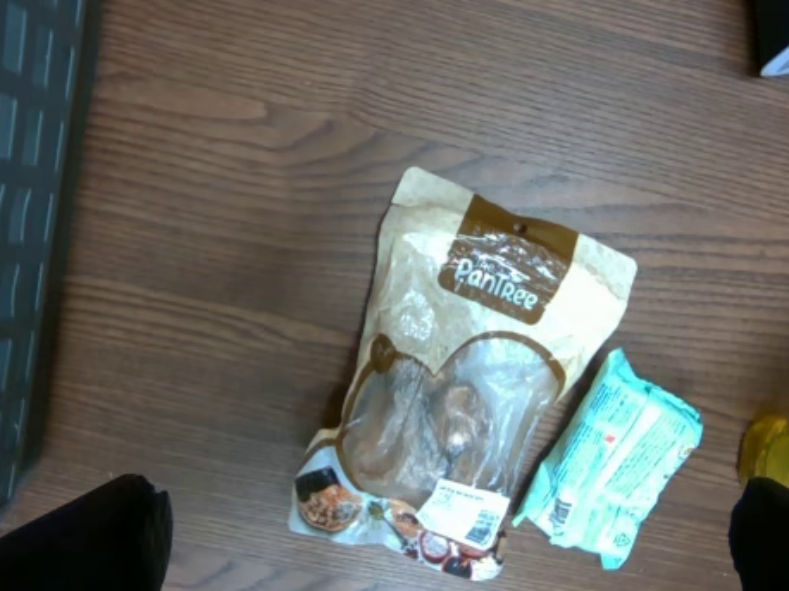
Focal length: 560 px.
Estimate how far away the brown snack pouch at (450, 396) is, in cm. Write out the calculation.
Physical size ≈ 21.5 cm
Edges: (390, 547), (523, 218)
Size in pixels = √((523 − 390)² + (547 − 218)²) = 355 px
Distance from the camera = focal length × physical size / size in pixels = 560 × 21.5 / 355 = 33.9 cm
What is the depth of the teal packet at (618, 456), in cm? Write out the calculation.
Physical size ≈ 11.6 cm
Edges: (564, 545), (660, 388)
Size in pixels = √((660 − 564)² + (545 − 388)²) = 184 px
Distance from the camera = focal length × physical size / size in pixels = 560 × 11.6 / 184 = 35.3 cm
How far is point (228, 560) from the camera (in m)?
0.357
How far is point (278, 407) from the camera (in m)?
0.350
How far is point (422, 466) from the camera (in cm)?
32.0
